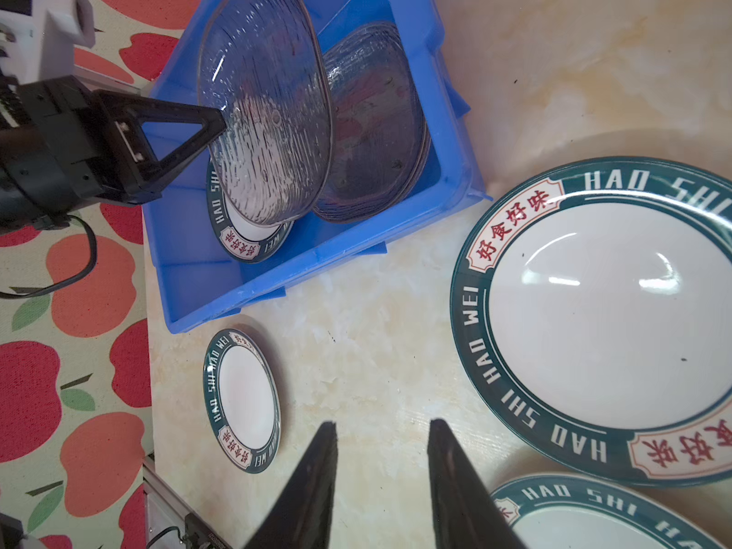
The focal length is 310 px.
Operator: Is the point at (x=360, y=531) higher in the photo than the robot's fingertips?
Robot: No.
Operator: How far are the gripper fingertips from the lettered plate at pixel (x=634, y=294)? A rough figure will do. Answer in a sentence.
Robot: From the fingertips, the distance to the lettered plate at pixel (x=634, y=294) comes to 18 cm.
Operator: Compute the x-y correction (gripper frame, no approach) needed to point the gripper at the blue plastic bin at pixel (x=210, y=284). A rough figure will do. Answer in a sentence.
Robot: The alignment correction needed for the blue plastic bin at pixel (x=210, y=284) in the tool frame is 21 cm left and 10 cm down.
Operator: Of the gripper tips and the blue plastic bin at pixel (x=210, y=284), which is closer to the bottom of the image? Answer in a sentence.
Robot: The gripper tips are nearer the bottom of the image than the blue plastic bin at pixel (x=210, y=284).
